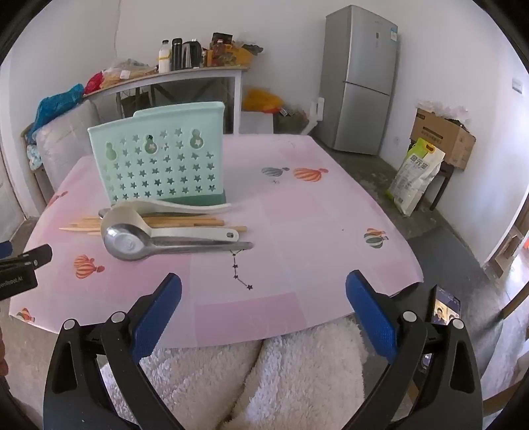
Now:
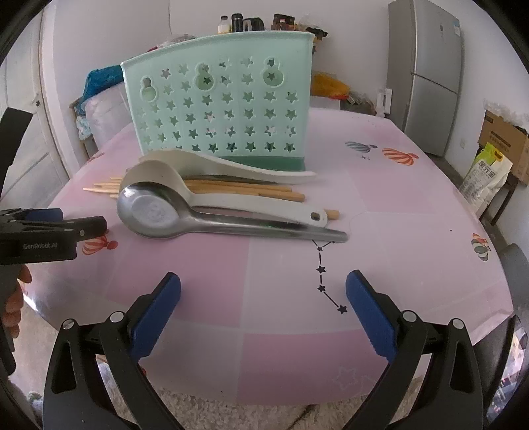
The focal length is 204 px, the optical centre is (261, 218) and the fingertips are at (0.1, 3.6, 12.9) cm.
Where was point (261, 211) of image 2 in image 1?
[195, 236]
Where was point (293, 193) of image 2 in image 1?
[216, 220]
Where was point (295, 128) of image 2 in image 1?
[214, 175]
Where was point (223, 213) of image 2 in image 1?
[172, 240]
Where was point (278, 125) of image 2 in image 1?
[202, 174]
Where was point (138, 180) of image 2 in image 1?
[114, 222]
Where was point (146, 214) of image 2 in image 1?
[123, 245]
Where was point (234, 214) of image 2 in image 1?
[179, 240]
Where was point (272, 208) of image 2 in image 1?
[202, 234]
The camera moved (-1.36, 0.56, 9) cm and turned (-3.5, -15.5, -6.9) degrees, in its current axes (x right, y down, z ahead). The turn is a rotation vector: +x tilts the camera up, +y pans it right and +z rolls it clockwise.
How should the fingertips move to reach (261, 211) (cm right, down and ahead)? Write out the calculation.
In image 1: (195, 236)
Lens distortion: too large to triangulate
Depth: about 14.0 cm
Right of the camera = (x - centre x) * depth / focal length = (261 - 261) * 14.0 / 204 = 0.0 cm
Down from the camera = (y - centre y) * depth / focal length = (211 - 218) * 14.0 / 204 = -0.5 cm
From the fingertips = (right, down, depth) - fingertips = (0.0, -0.5, 14.0) - (0.1, 3.6, 12.9) = (-0.1, -4.1, 1.1) cm
Would closing now pinch that exact spot? no
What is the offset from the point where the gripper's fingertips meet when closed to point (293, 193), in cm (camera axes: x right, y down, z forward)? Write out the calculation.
In image 1: (216, 220)
Lens distortion: too large to triangulate
Depth: about 17.5 cm
Right of the camera = (x - centre x) * depth / focal length = (293 - 261) * 17.5 / 204 = 2.7 cm
Down from the camera = (y - centre y) * depth / focal length = (193 - 218) * 17.5 / 204 = -2.1 cm
From the fingertips = (right, down, depth) - fingertips = (2.7, -2.1, 17.5) - (0.1, 3.6, 12.9) = (2.6, -5.7, 4.6) cm
Would closing now pinch that exact spot? no
